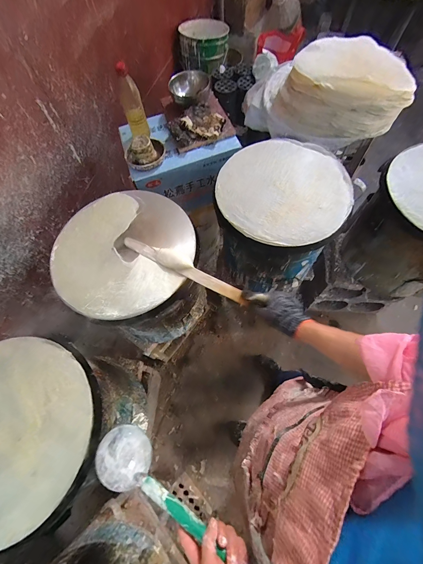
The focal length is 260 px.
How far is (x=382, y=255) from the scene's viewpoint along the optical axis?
35.54 inches

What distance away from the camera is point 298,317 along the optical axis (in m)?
0.529

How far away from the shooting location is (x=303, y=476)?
287mm

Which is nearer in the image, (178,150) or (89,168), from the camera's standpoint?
(178,150)

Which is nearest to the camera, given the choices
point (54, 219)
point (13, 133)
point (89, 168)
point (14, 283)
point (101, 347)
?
point (13, 133)

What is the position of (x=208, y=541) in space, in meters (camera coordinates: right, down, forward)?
(-0.005, 0.362, 0.370)

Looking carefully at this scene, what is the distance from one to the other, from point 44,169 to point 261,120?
856mm

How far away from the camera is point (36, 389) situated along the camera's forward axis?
574 millimetres

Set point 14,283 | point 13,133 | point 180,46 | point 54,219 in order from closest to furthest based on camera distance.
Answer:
point 13,133, point 14,283, point 54,219, point 180,46

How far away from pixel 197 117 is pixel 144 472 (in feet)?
3.373

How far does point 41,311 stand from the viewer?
114.7 cm

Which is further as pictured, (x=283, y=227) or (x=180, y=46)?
(x=180, y=46)

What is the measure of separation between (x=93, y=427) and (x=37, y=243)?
820 millimetres

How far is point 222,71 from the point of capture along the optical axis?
134.0cm

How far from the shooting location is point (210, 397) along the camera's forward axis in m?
1.330

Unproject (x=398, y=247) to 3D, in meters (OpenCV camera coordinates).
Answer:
(0.585, -0.107, 0.826)

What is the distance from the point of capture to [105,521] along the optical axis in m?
0.789

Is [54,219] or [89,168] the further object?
[89,168]

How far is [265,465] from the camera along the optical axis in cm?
45.2

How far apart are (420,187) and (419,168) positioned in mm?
82

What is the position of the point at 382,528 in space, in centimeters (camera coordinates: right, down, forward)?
(13.3, 19.2, 20.6)

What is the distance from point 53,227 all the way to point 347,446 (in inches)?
48.67

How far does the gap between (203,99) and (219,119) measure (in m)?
0.121
